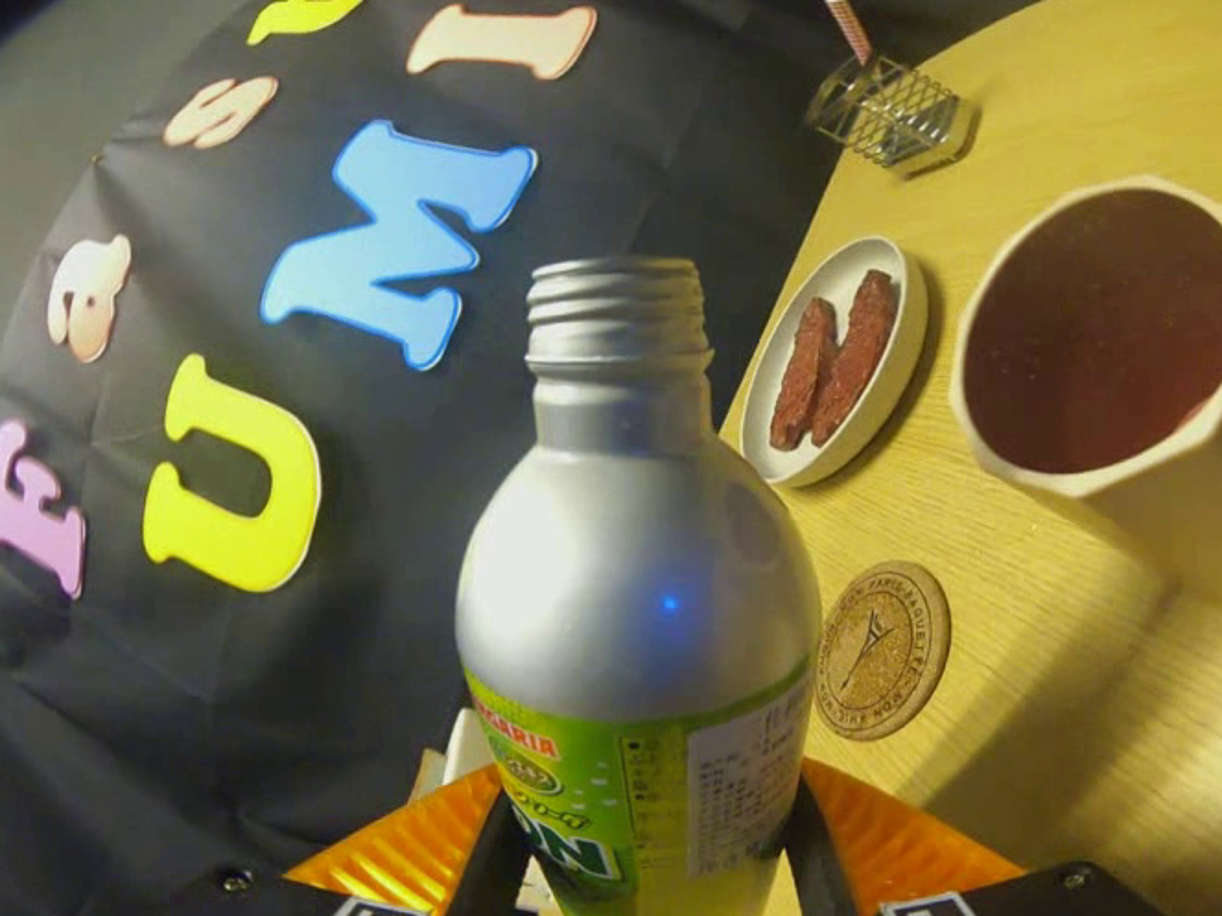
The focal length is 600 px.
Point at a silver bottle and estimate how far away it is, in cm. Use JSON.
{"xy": [636, 609], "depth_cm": 7.9}
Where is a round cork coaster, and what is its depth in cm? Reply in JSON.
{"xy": [883, 636], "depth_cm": 25.8}
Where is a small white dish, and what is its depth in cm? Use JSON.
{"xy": [874, 249], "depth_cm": 35.8}
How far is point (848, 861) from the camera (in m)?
0.091
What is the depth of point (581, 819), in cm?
9.4
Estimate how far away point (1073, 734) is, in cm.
15.1
